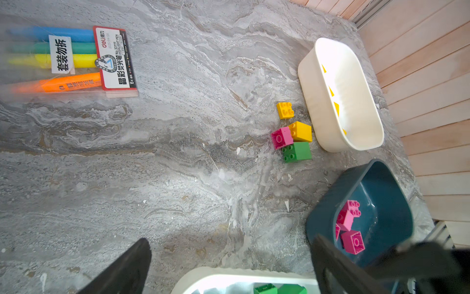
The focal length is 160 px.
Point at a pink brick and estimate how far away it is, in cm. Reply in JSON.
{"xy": [281, 137], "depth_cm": 30.5}
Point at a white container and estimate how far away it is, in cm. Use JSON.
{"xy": [332, 57], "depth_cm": 42.5}
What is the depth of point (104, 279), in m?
0.065
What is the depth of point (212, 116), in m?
0.284
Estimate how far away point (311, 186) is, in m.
0.338
